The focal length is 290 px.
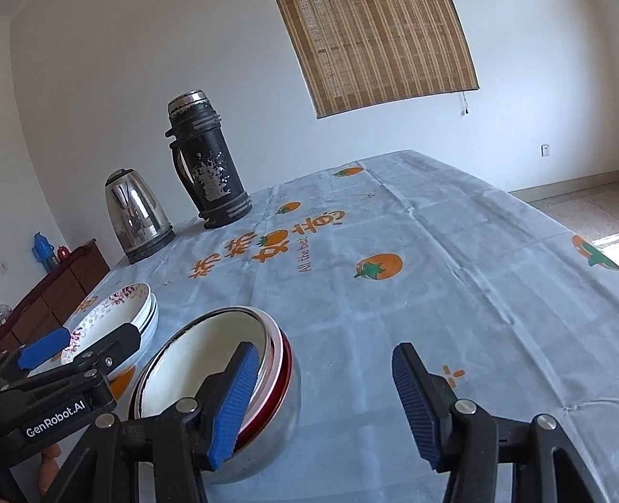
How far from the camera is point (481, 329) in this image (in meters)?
0.199

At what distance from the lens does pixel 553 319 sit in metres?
0.173

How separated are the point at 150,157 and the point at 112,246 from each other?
36.59 inches

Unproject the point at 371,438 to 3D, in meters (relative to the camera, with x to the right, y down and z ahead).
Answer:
(0.038, 0.118, 0.155)

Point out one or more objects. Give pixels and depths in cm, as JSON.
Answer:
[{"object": "tablecloth", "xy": [464, 302], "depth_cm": 23.1}]

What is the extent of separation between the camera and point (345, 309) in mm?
279

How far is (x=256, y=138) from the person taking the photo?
183.2cm

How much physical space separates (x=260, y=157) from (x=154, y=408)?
74.65 inches

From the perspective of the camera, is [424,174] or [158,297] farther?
[424,174]

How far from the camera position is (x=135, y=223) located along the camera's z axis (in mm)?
685

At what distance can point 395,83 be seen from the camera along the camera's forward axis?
1.667 m

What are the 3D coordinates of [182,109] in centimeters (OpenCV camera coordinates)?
(-28.9, -32.5, 56.6)

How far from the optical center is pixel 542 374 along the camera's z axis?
140 mm

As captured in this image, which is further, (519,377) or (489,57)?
(489,57)

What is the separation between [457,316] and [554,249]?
0.158 m

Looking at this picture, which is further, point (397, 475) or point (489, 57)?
point (489, 57)

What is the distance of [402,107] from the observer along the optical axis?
1724 millimetres

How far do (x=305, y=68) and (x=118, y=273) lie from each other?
1.660 meters
